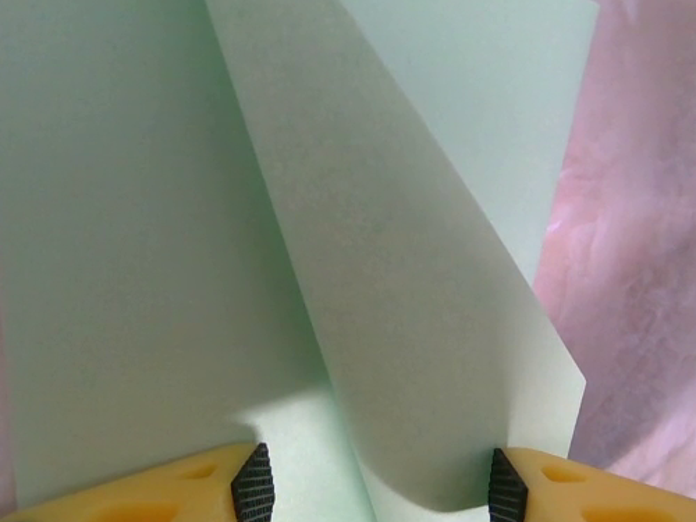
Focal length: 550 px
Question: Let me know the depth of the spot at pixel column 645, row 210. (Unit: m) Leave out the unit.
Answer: 0.152

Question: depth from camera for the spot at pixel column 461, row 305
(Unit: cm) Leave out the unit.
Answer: 8.5

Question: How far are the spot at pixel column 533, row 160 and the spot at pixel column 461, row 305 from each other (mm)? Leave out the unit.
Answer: 47

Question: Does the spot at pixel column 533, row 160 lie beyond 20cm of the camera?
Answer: no

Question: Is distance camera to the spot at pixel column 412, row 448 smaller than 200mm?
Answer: yes

